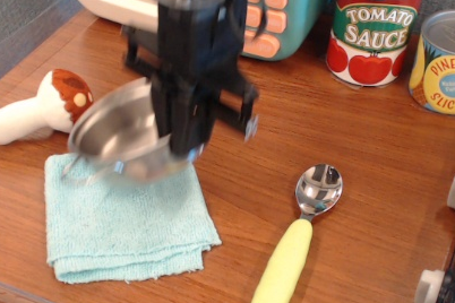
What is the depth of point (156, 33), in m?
0.41
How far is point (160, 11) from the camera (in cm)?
37.3
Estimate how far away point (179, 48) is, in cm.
37.8
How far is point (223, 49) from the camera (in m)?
0.39
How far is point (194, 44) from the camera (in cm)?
37.0
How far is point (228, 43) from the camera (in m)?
0.39
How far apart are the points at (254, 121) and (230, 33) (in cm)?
5.2
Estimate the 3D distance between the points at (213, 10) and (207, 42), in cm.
1.8
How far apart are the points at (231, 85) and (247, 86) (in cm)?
0.9
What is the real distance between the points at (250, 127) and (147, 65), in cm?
8.1
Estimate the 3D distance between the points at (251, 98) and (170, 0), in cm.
6.6
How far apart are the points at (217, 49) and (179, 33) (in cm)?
2.7
